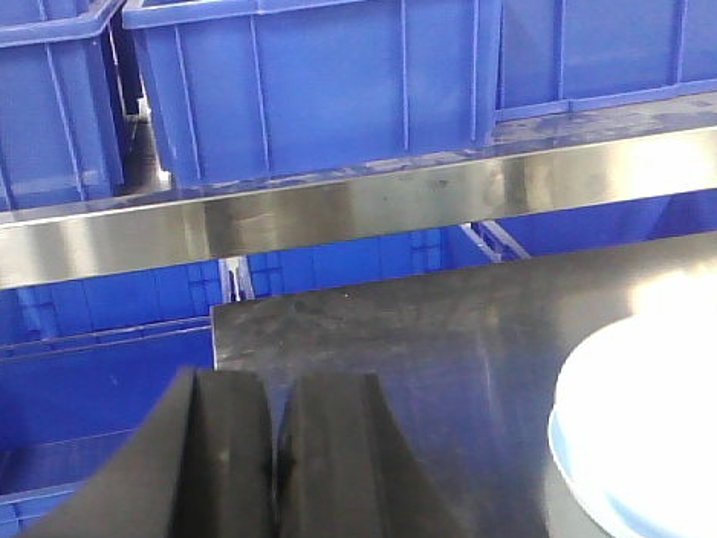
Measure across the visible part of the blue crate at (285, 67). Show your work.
Physical span ≈ 31.6 cm
Endpoints: (146, 83), (497, 43)
Apparent span = √((497 − 146)² + (83 − 43)²) = 353 px
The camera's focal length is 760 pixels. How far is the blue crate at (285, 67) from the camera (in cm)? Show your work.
Distance = focal length × physical span / apparent span = 760 × 31.6 / 353 = 68.0 cm
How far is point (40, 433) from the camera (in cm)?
117.9
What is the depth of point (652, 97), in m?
0.811
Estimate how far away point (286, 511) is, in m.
0.087
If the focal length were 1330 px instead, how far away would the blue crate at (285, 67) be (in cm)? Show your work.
Distance = focal length × physical span / apparent span = 1330 × 31.6 / 353 = 119.1 cm
